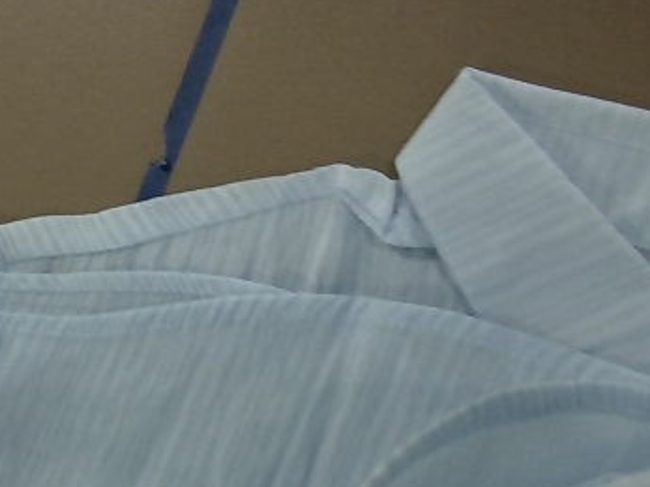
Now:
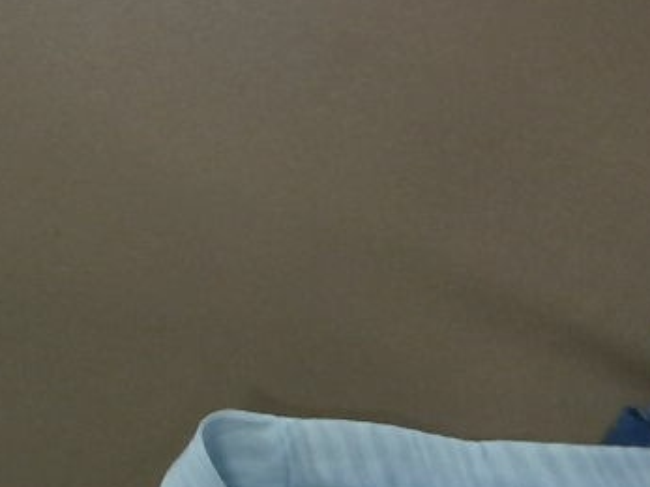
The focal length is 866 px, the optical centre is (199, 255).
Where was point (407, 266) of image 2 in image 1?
[40, 112]
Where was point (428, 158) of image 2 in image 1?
[44, 47]
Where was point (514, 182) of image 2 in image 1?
[88, 51]
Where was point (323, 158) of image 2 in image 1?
out of view
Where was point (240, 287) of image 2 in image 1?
out of view
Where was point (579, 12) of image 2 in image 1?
out of view
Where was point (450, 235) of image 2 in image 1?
[60, 89]
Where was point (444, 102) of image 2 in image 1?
[49, 12]
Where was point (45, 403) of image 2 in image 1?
out of view
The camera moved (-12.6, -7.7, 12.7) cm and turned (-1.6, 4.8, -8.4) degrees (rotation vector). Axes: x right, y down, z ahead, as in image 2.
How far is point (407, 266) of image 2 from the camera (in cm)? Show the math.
In image 1: (40, 112)
Lens distortion: small
Corrected for the turn = (40, 112) rotated by (1.6, -4.8, 8.4) degrees = (-12, 57)
Shift in x = -12 − 407 = -419 px
Pixels from centre = -12 − 199 = -211 px
Depth = (focal length × move right − pixels from centre × move ahead) / shift = (866 × (-12.6) − (-211) × 12.7) / (-419) = (-10911.6 − (-2679.7)) / (-419) = -8231.9 / (-419) = 19.6 cm
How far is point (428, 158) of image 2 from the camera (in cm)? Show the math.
In image 1: (44, 47)
Lens distortion: small
Corrected for the turn = (44, 47) rotated by (1.6, -4.8, 8.4) degrees = (2, -9)
Shift in x = 2 − 428 = -426 px
Pixels from centre = 2 − 199 = -197 px
Depth = (focal length × move right − pixels from centre × move ahead) / shift = (866 × (-12.6) − (-197) × 12.7) / (-426) = (-10911.6 − (-2501.9)) / (-426) = -8409.7 / (-426) = 19.7 cm
